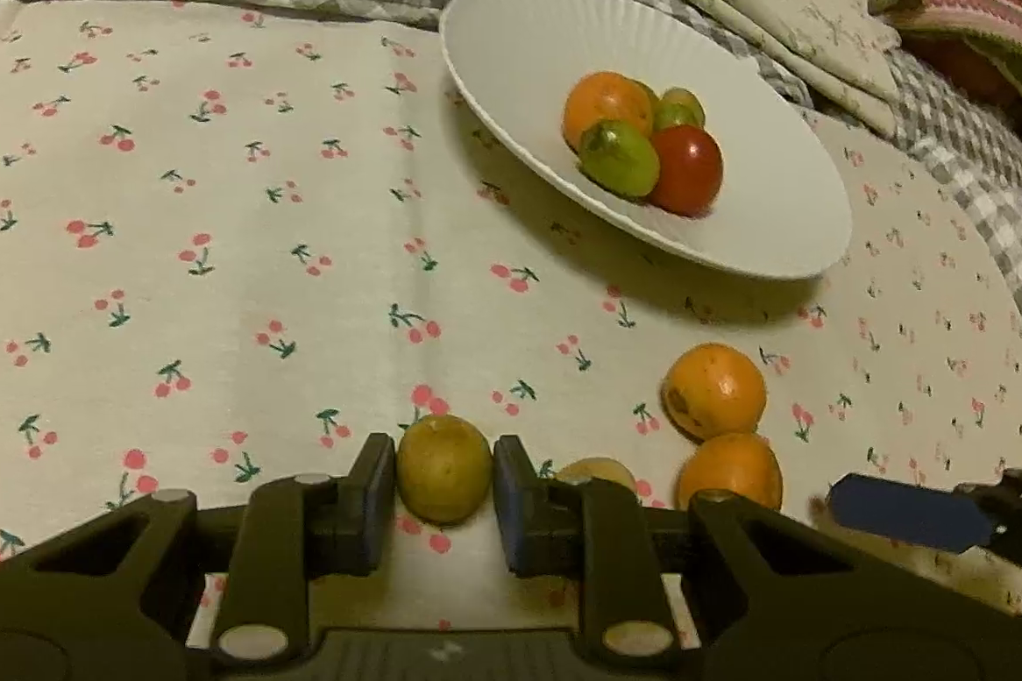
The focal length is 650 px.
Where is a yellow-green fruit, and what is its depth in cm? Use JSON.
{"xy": [445, 457], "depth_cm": 15.7}
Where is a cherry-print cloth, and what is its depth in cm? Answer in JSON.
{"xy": [70, 258], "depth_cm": 18.8}
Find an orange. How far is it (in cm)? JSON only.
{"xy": [713, 389], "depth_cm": 19.6}
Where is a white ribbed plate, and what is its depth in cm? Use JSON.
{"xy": [519, 41], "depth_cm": 30.1}
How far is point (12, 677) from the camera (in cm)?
4.4
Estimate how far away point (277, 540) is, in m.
0.083
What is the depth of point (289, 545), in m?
0.082
